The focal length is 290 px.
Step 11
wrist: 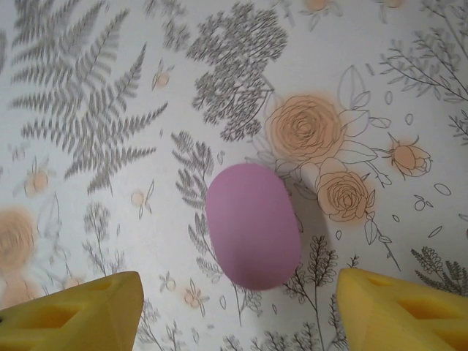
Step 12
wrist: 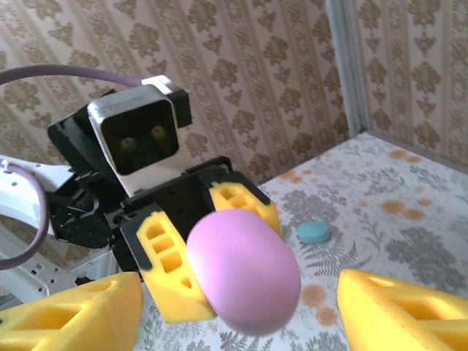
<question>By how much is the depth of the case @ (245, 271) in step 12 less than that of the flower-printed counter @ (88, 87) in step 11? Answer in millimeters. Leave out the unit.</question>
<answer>66</answer>
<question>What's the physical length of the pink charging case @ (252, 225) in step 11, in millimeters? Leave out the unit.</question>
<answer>58</answer>
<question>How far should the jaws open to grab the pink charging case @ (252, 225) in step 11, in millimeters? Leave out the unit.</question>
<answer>41</answer>
